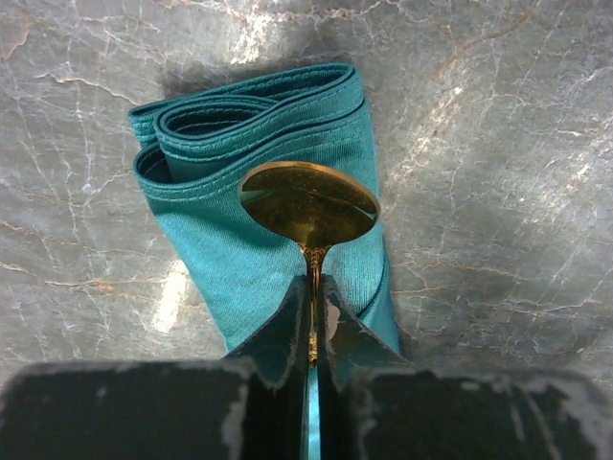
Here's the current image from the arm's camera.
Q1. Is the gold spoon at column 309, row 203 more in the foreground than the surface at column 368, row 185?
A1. yes

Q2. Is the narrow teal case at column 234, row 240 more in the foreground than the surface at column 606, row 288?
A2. yes

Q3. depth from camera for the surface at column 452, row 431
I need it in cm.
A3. 3

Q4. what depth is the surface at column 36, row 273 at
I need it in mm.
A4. 198

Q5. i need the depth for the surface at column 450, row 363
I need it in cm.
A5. 22

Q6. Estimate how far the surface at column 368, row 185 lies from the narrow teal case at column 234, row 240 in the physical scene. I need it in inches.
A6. 2

